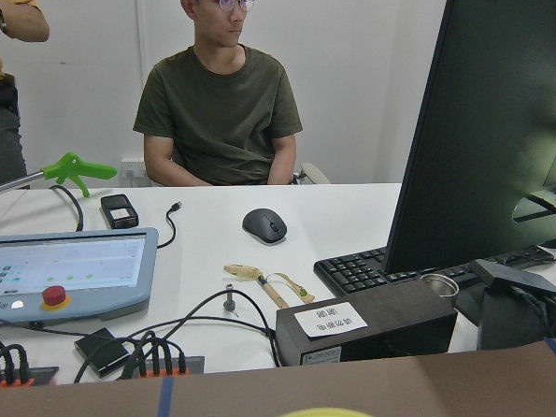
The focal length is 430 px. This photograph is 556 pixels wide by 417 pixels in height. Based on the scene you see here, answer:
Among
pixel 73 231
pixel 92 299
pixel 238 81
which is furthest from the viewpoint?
pixel 238 81

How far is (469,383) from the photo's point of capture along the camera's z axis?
1.364 feet

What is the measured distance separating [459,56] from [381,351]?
13.84 inches

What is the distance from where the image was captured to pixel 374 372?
424mm

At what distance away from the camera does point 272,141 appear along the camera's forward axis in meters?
1.431

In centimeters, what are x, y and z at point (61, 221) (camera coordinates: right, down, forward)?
(-44.2, 2.6, 88.7)

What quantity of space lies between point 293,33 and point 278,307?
1.788 metres

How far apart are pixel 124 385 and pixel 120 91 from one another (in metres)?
1.972

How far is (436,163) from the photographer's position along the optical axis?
0.458 m

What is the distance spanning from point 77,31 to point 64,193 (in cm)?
130.4

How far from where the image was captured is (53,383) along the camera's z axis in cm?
51.5

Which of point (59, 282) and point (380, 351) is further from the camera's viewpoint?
point (59, 282)

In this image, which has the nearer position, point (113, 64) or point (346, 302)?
point (346, 302)

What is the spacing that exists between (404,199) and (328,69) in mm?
1905

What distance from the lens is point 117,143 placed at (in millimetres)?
2229

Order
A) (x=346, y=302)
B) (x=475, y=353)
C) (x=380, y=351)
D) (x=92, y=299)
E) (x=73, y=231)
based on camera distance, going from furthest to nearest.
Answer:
1. (x=73, y=231)
2. (x=92, y=299)
3. (x=346, y=302)
4. (x=380, y=351)
5. (x=475, y=353)

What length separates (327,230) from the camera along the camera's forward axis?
892mm

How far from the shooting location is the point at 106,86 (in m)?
2.095

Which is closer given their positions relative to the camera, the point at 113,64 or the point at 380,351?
the point at 380,351

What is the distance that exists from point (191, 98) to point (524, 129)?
103.4 centimetres

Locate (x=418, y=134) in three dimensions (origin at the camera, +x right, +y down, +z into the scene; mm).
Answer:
(142, -76, 436)

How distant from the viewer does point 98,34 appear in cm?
198.9

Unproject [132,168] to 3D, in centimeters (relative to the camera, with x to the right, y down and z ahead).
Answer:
(-76.0, -20.7, 226.2)
